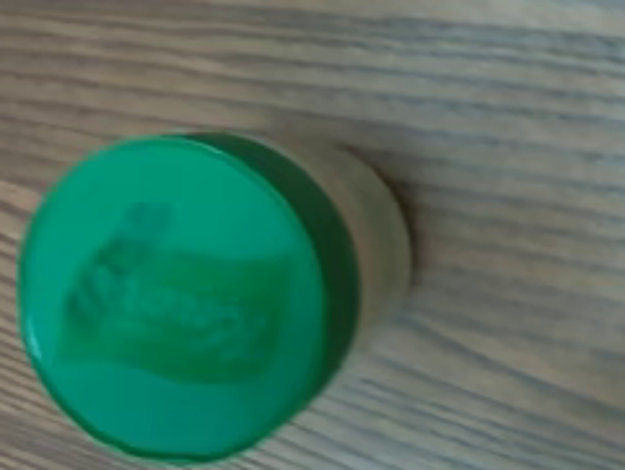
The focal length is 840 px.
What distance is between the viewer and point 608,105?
0.710 ft

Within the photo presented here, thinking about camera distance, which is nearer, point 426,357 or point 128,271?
point 128,271

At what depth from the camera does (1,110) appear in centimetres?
27.3

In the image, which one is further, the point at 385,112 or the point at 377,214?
the point at 385,112

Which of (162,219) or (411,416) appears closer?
(162,219)

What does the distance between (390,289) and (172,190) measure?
6.8 centimetres

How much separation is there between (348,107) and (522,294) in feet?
0.23

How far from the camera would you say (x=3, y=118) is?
0.897 ft

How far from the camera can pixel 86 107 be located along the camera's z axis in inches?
10.40

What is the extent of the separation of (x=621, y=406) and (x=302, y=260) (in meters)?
0.12

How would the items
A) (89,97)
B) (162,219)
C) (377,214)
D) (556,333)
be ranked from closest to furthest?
1. (162,219)
2. (377,214)
3. (556,333)
4. (89,97)

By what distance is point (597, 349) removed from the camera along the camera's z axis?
0.22 metres

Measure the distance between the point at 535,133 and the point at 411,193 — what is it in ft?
0.12

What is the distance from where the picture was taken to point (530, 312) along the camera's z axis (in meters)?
0.23

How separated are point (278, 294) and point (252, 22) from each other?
0.11 meters

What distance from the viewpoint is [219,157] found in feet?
0.53

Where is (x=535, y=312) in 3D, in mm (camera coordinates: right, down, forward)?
(62, 22, 228)

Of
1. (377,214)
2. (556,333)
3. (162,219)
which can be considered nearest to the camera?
(162,219)

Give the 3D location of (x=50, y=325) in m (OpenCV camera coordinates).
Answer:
(-0.051, 0.018, 0.176)

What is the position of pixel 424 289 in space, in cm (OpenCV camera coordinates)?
(3.2, 1.5, 23.7)

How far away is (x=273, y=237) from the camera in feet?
0.52

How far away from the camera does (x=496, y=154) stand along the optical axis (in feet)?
0.74

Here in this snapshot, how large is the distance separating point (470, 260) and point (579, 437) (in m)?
0.06
